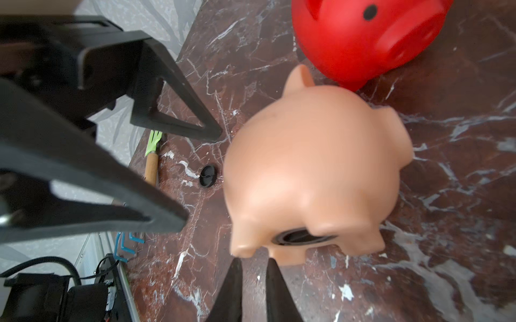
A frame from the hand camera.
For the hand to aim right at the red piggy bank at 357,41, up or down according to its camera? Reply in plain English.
Move the hand up.
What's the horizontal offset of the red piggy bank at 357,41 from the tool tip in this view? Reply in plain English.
Roughly 7.0 cm to the right for the red piggy bank at 357,41.
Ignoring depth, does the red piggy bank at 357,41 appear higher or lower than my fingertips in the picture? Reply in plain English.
The red piggy bank at 357,41 is higher in the picture.
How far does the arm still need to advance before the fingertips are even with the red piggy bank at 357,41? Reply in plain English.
About 8.0 cm.
